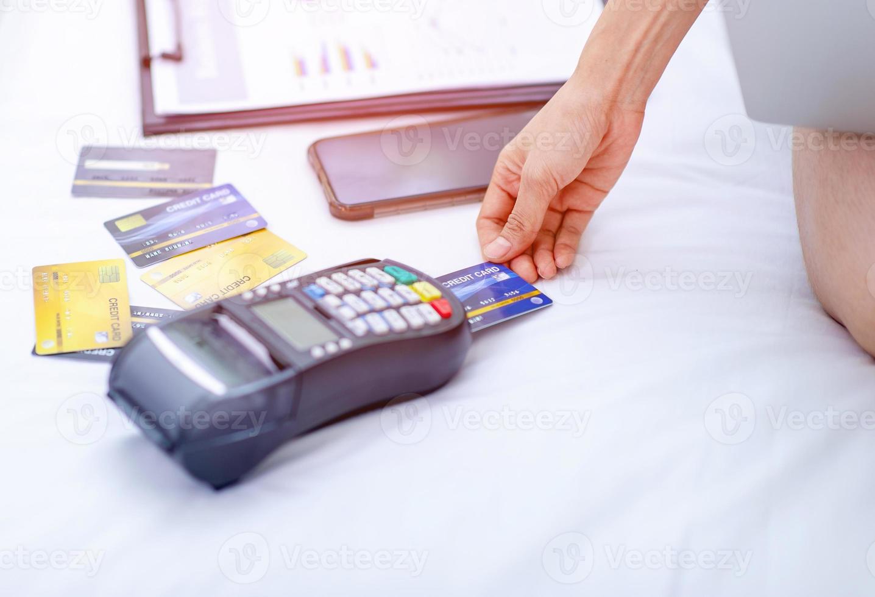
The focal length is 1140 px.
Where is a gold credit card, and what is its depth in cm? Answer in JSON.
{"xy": [222, 268], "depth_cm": 63.2}
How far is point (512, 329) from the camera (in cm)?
59.9
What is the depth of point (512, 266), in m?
0.64
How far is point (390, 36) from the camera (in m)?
0.80
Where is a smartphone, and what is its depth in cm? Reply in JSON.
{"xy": [413, 164], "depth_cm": 70.5}
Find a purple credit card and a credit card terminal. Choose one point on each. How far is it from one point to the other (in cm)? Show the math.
Purple credit card: at (184, 225), depth ≈ 65.7 cm
Credit card terminal: at (287, 362), depth ≈ 51.3 cm
Offset in the image plane ≈ 10.6 cm
Depth offset = 65.7 - 51.3 = 14.4 cm
Total distance = √(offset in the image plane² + depth offset²) = √(10.6² + 14.4²) = 17.9 cm
